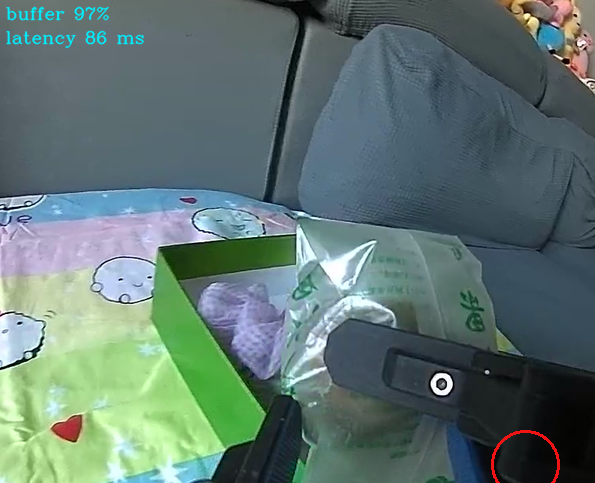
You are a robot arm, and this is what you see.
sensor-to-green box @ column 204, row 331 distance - 27.1 cm
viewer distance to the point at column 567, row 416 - 5.2 cm
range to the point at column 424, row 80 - 61.3 cm
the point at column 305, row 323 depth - 13.2 cm
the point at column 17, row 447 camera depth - 22.7 cm
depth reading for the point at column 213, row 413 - 28.0 cm
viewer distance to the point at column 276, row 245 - 40.6 cm
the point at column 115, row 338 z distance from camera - 34.4 cm
